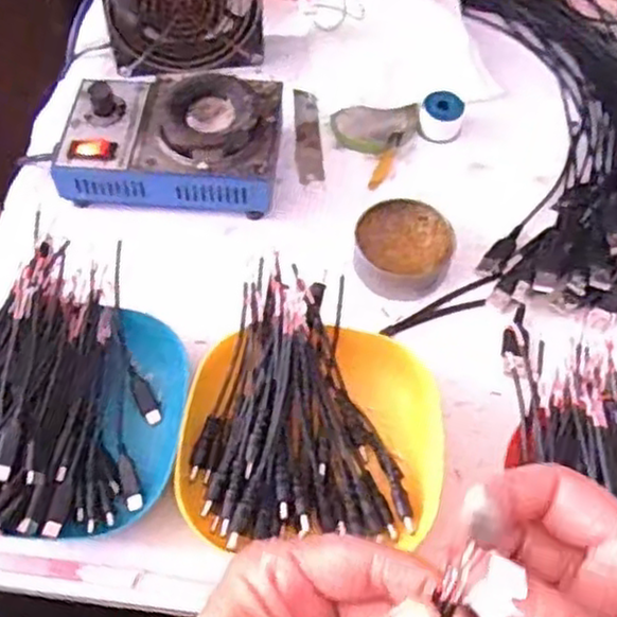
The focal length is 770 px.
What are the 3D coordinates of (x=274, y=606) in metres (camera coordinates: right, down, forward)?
(-0.012, 0.099, 0.257)

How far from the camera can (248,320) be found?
45.4cm

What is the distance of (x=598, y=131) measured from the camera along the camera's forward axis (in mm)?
570

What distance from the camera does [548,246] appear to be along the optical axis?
50.5cm

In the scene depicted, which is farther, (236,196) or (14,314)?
(236,196)

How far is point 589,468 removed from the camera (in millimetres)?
400

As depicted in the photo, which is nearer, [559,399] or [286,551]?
[286,551]

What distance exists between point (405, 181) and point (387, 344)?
15.0cm

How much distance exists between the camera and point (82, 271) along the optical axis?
46.8cm

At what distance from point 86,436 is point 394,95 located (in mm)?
343

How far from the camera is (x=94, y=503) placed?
0.41m

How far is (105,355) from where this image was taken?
1.487 ft

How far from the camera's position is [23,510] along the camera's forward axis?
39.2cm

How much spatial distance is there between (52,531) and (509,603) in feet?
0.84

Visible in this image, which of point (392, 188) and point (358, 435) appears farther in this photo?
point (392, 188)

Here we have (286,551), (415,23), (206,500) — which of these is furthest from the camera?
(415,23)

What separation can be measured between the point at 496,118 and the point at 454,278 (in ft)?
0.49

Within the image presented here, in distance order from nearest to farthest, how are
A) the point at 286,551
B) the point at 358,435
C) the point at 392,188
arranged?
the point at 286,551, the point at 358,435, the point at 392,188

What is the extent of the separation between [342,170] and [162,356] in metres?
0.20

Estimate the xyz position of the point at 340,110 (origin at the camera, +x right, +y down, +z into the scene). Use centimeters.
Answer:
(2.4, -15.0, 58.6)

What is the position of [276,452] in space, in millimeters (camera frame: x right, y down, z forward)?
(-18, 77, 417)

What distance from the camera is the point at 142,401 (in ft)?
1.48

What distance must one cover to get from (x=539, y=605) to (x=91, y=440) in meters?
0.27
